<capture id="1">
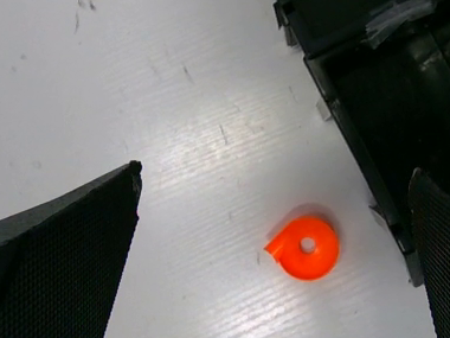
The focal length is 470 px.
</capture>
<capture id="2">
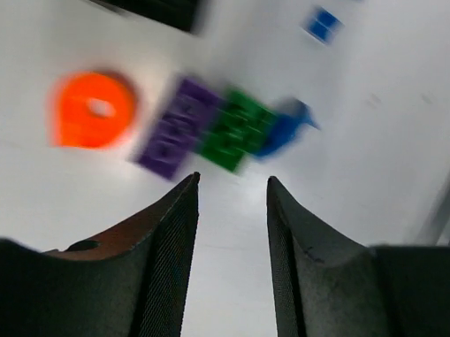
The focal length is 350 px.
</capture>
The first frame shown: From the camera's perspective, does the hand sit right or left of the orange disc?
left
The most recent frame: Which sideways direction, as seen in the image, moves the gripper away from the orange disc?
right
